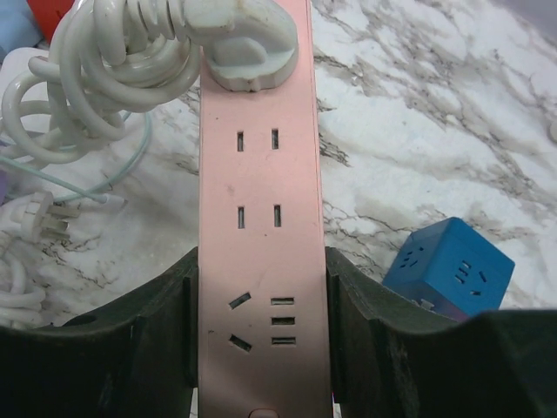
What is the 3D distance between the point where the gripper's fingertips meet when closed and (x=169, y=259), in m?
0.120

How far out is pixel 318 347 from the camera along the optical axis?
0.362ft

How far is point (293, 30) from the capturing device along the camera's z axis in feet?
0.390

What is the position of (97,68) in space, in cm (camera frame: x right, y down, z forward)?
(-6.4, -4.9, 11.7)

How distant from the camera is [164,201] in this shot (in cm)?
25.4

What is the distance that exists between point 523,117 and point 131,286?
0.430 metres

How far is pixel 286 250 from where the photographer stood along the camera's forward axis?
11.7 cm

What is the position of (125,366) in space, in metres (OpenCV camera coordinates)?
(-0.031, 0.031, 0.068)

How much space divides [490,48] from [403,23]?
0.116 m

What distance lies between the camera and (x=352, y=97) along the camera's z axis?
0.327 m

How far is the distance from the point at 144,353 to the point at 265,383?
47mm

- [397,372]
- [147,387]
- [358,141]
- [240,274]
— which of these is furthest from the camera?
[358,141]

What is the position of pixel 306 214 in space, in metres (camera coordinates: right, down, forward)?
(0.009, 0.001, 0.119)

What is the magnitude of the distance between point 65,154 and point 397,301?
0.164m

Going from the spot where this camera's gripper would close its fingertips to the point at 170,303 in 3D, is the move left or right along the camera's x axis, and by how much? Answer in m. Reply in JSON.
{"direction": "left", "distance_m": 0.024}

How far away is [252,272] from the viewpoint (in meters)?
0.116

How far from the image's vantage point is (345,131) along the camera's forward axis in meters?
0.313

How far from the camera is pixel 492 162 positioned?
34.6 centimetres

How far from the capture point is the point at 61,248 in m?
0.228

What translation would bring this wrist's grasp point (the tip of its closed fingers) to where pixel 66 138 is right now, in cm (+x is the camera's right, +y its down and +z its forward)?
(-9.4, -5.3, 0.8)

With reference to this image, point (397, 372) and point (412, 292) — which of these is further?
point (412, 292)

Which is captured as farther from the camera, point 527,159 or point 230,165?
point 527,159

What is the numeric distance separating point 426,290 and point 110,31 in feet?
0.733

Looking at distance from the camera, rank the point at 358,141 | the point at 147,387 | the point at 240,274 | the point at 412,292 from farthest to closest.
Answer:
the point at 358,141, the point at 412,292, the point at 240,274, the point at 147,387

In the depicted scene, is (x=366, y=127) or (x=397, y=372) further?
(x=366, y=127)

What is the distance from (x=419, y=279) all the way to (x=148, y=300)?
0.620ft

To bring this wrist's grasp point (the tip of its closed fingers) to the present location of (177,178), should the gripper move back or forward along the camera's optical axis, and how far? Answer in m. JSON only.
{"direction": "forward", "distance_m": 0.113}
